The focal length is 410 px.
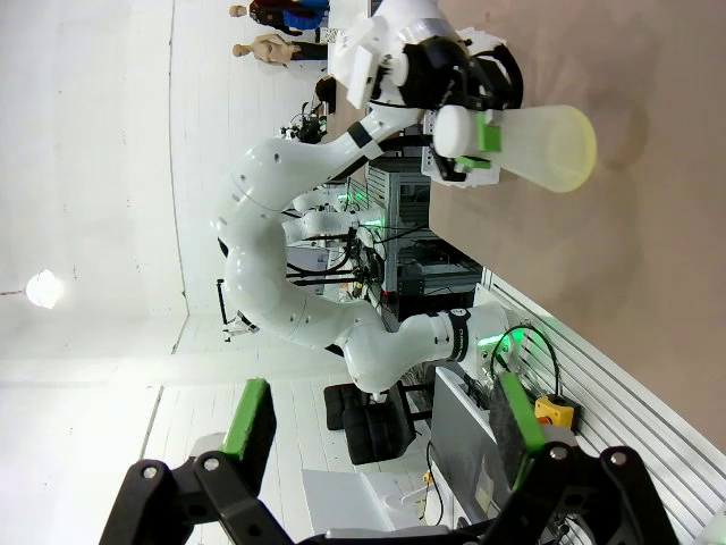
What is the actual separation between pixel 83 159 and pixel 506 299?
451.2cm

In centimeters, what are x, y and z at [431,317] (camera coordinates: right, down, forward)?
(15.3, 9.4, 93.4)

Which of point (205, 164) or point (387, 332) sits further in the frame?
point (205, 164)

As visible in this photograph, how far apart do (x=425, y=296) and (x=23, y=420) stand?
3.689 metres

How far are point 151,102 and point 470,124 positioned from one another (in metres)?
4.382

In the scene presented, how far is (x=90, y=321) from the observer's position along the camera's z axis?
4.301 m

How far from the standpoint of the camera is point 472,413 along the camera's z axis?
101.7 cm

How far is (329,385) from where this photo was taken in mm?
4006

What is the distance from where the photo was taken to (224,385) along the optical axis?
12.376 feet

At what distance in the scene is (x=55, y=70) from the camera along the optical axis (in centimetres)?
305.7

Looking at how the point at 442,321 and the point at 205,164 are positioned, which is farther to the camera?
the point at 205,164

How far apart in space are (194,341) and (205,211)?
147.4 cm

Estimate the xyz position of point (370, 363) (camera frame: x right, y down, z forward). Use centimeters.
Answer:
(1.1, 17.6, 81.5)

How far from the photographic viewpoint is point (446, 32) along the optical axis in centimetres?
43.3

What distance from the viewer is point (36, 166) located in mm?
3383

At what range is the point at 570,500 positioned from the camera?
0.284 ft

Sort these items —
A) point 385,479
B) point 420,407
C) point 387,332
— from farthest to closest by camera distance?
point 420,407
point 385,479
point 387,332

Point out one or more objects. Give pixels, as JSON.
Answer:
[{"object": "flask", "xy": [547, 145]}]
